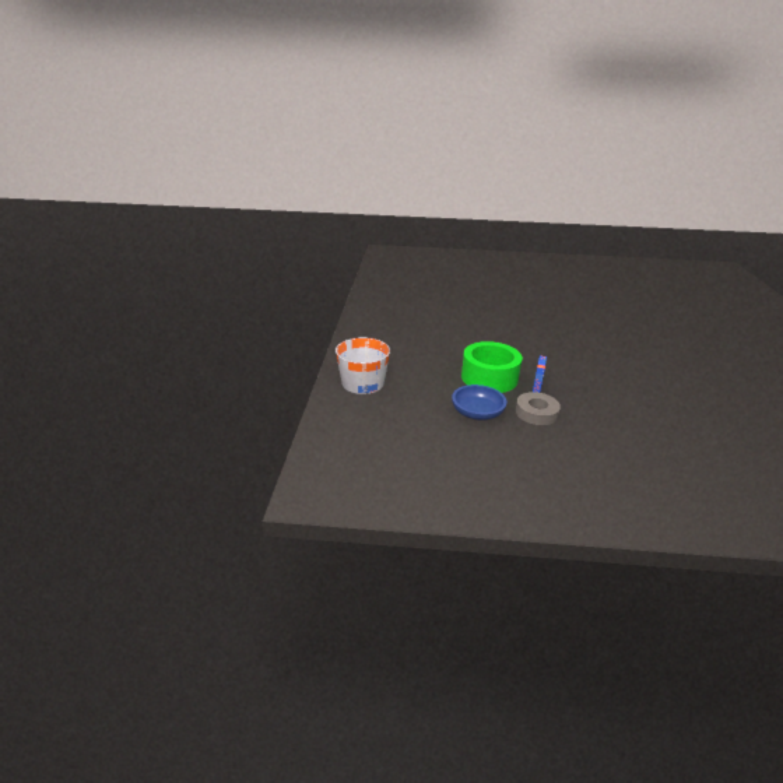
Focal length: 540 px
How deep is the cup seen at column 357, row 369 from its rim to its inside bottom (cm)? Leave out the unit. 6
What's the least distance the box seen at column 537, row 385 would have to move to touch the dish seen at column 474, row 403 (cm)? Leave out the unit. 6
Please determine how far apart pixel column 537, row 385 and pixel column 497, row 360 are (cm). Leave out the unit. 11
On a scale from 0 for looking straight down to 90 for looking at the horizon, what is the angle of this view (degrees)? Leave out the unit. 58
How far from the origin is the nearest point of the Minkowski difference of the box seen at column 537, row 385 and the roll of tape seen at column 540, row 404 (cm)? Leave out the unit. 1
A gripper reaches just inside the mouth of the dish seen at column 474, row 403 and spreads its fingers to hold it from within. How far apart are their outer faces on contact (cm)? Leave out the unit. 8
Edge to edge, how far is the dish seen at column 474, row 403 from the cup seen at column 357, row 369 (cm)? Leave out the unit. 12
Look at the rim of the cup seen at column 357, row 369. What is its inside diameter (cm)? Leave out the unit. 9
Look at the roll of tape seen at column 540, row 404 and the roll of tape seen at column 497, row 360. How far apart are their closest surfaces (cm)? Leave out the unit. 4
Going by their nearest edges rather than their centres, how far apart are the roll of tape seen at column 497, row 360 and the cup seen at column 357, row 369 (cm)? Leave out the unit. 14
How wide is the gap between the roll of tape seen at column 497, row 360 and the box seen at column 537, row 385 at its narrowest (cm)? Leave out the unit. 3
